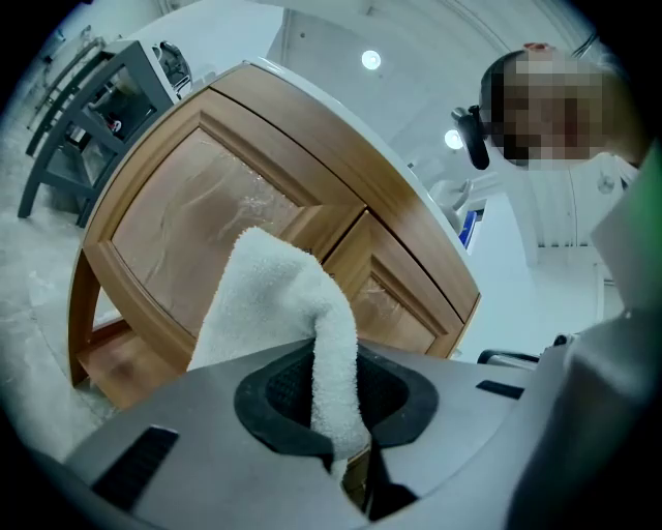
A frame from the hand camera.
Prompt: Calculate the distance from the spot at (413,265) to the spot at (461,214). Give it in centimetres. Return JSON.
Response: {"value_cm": 14.4}

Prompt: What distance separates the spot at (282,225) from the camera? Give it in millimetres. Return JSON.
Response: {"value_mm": 144}

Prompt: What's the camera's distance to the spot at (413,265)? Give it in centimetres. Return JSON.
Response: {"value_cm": 18.4}

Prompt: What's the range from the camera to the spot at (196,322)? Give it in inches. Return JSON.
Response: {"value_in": 4.9}

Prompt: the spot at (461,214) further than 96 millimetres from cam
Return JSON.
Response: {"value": true}

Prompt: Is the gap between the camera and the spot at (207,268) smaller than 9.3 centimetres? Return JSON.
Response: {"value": false}

